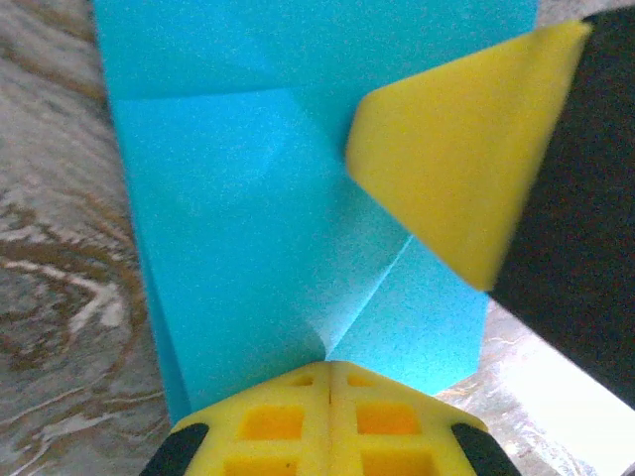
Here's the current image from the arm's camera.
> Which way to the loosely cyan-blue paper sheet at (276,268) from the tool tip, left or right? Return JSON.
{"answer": "left"}
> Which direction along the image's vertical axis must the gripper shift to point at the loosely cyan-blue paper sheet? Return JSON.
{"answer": "up"}
